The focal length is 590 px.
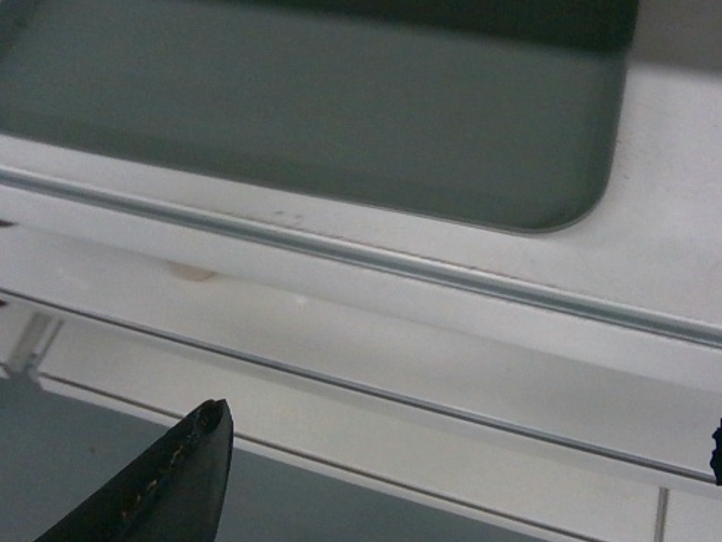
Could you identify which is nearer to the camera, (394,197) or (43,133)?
(394,197)

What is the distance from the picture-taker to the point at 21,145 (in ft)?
1.088

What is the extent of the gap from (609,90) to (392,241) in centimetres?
13.1

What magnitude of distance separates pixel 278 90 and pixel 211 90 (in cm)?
3.7

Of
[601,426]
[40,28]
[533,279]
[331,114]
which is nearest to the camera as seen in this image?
[533,279]

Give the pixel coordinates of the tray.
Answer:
(315,81)

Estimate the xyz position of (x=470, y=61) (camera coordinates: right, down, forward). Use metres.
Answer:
(0.057, -0.109, 0.304)

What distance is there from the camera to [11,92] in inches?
13.83

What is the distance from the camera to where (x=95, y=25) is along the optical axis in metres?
0.368

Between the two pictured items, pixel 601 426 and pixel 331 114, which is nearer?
pixel 331 114

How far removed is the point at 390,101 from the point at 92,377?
752 millimetres

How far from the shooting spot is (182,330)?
0.606m

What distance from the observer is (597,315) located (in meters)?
0.240

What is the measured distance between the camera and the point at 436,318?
0.268 m

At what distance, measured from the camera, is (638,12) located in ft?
0.994

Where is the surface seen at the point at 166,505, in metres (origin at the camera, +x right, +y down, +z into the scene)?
(-0.025, 0.030, 0.078)

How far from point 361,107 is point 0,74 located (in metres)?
0.216

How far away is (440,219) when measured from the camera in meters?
0.264
